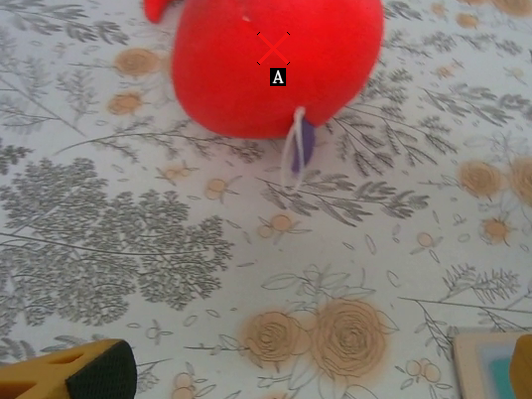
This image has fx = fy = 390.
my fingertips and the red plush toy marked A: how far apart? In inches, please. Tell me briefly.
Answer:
About 5.8 inches.
